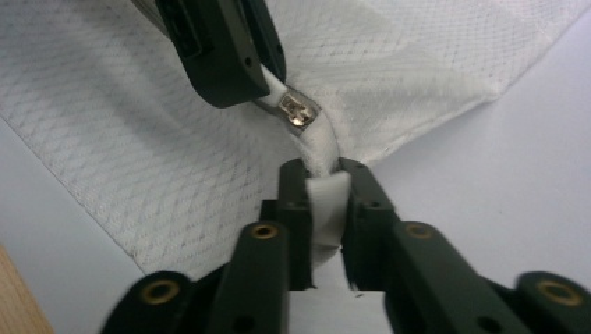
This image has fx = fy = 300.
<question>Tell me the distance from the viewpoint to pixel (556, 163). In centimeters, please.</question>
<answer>17.8 cm</answer>
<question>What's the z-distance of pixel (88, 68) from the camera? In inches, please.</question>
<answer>6.0 in</answer>
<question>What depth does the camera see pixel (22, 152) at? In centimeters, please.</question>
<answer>13.0 cm</answer>
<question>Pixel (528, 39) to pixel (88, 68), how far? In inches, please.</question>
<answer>11.3 in</answer>
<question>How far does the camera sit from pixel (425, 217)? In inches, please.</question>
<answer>5.9 in</answer>
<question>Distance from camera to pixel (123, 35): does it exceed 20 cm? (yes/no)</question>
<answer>no</answer>
